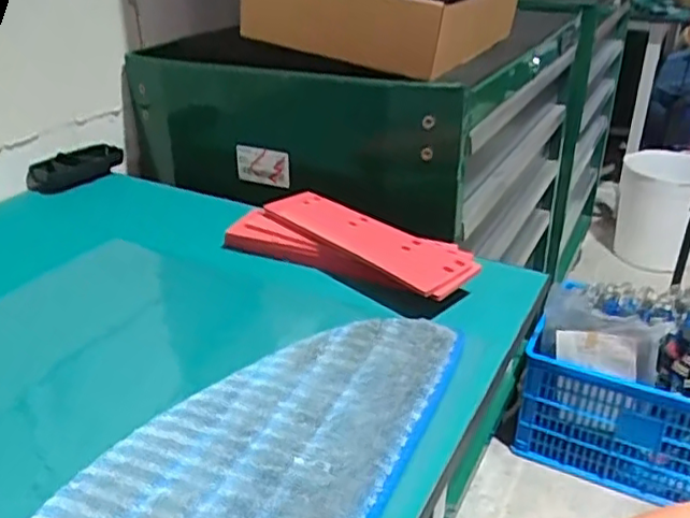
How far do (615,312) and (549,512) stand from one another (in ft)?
1.336

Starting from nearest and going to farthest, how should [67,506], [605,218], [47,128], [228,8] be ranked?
[67,506] → [47,128] → [228,8] → [605,218]

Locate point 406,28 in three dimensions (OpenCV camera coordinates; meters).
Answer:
(0.071, -0.263, 0.773)

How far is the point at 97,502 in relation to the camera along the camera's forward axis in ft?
1.226

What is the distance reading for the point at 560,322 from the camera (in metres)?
1.336

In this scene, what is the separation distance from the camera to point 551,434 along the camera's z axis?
1.410m

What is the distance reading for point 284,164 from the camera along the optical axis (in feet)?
2.711

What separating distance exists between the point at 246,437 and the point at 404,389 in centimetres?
11.3

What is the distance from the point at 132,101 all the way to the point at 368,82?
34.9 cm

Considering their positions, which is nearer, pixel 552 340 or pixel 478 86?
pixel 478 86

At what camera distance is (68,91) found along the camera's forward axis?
2.801 feet

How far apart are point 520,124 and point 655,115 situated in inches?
64.89

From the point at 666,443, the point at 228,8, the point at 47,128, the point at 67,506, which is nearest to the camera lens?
the point at 67,506

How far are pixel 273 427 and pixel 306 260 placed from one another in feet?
0.805

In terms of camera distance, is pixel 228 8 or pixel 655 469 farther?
pixel 655 469

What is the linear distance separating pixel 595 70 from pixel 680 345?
2.808ft

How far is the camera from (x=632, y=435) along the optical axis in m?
1.314

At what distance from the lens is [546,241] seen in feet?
4.923

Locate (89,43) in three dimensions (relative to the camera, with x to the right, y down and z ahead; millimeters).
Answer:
(-320, -270, 847)

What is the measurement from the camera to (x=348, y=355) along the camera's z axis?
1.608 ft

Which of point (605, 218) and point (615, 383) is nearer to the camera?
point (615, 383)

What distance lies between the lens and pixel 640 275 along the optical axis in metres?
2.466

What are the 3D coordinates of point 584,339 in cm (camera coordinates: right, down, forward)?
(45.5, 15.2, 128.6)
